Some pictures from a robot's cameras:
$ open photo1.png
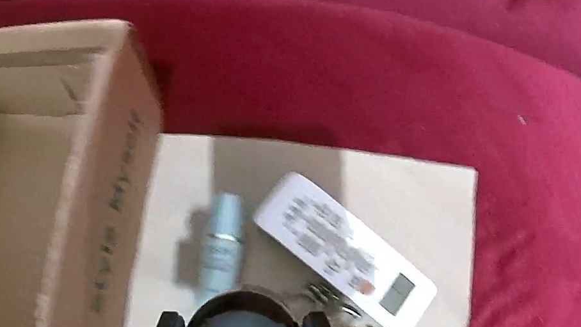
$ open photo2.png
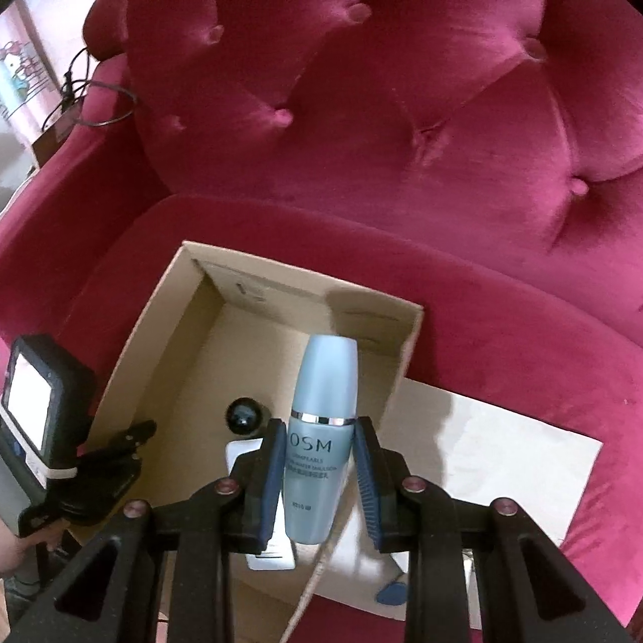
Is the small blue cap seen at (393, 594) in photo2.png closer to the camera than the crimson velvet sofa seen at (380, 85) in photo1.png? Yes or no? yes
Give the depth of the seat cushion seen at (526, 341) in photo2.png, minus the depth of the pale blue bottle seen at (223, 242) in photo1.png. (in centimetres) 4.2 centimeters
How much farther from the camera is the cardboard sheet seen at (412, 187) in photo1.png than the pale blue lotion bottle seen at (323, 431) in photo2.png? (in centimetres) 16.3 centimeters
